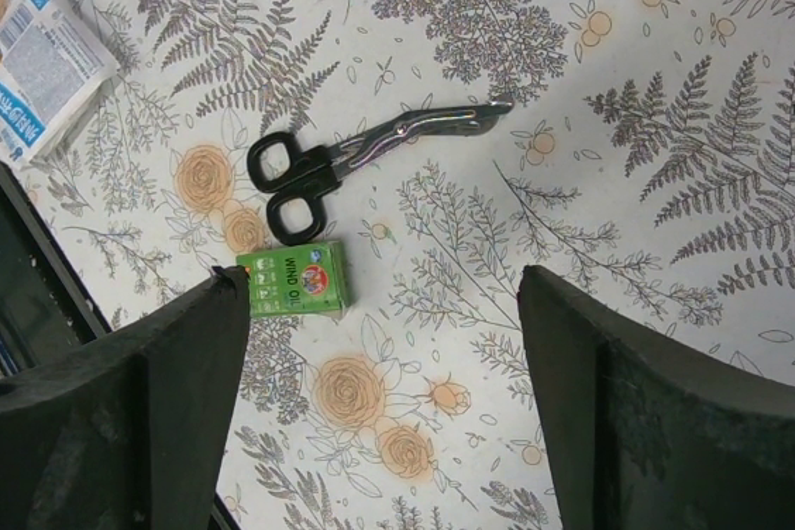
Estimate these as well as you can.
The along-axis distance from the fingertips to the scissors at pixel (320, 165) works out to 0.143 m.
For the fingertips to be even with the white gauze packet at pixel (45, 66), the arm must advance 0.223 m.
The horizontal offset in the image from the tool tip to the white gauze packet at pixel (45, 66) is 0.210 m to the left.
The lateral shift required before the jaws line up with the scissors at pixel (320, 165) is 0.034 m to the left.
